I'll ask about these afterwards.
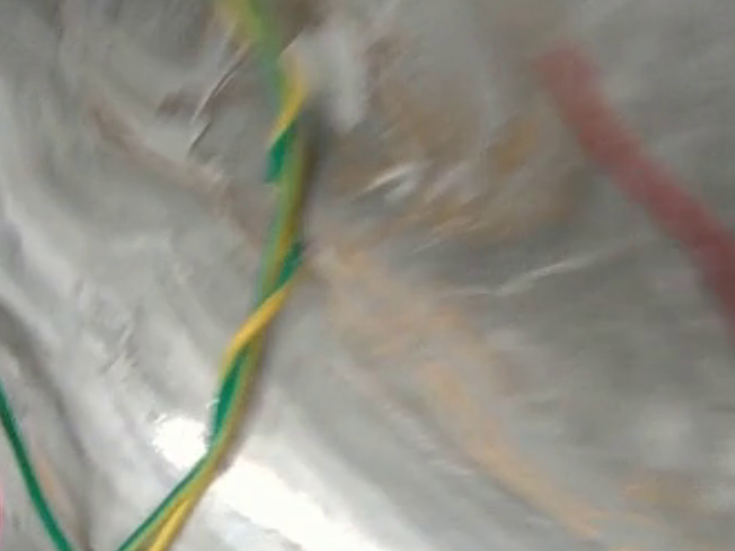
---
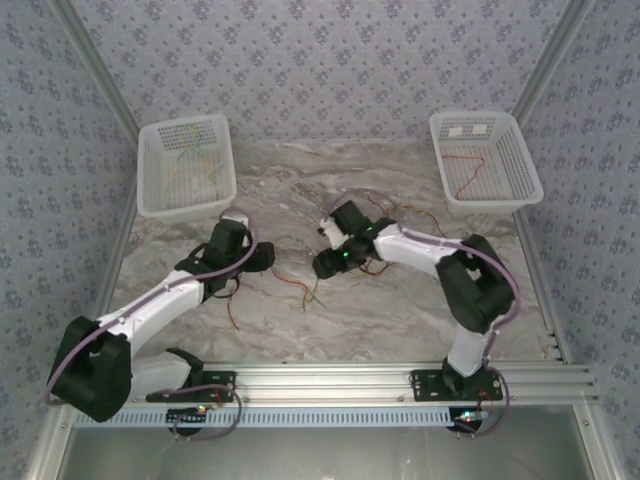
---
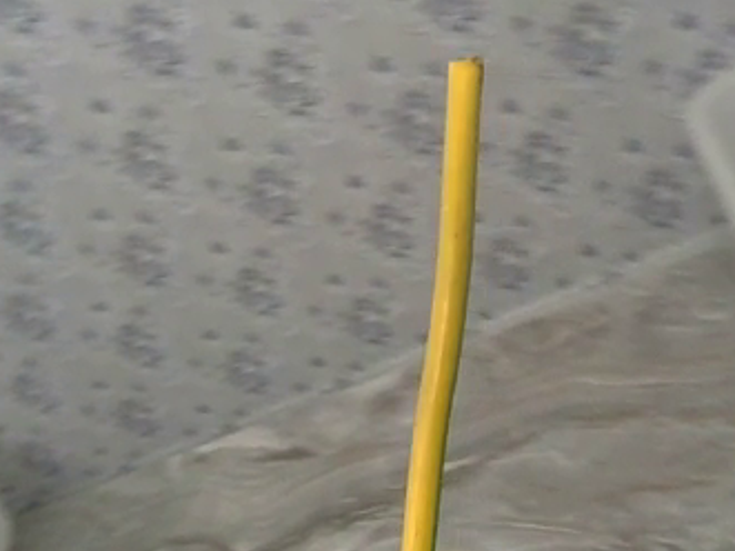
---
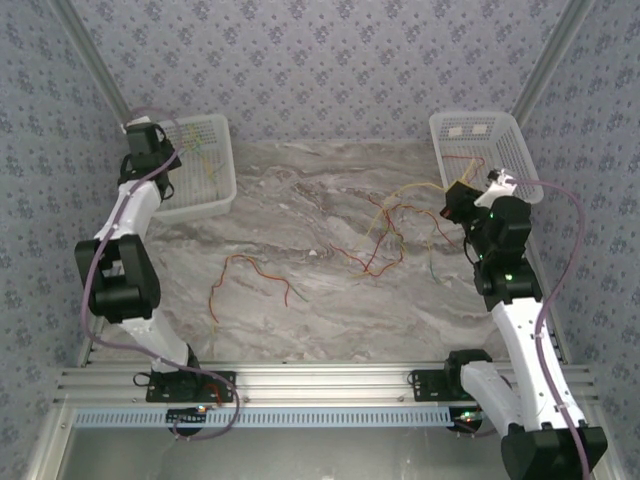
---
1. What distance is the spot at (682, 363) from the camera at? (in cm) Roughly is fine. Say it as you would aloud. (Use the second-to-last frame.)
Fifty-two centimetres.
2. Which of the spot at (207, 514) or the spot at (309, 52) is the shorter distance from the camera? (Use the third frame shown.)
The spot at (309, 52).
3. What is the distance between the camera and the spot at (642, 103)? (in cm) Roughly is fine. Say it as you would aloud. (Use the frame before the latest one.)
Fifty-four centimetres.
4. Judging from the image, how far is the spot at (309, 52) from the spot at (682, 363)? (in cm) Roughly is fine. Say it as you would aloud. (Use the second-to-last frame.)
Thirty centimetres.
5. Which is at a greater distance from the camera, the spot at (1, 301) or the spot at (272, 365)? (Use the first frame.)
The spot at (1, 301).
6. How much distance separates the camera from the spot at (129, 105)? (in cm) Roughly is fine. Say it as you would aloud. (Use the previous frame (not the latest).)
Fifty-seven centimetres.
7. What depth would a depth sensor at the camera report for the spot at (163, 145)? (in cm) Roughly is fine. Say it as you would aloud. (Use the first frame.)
Eighteen centimetres.
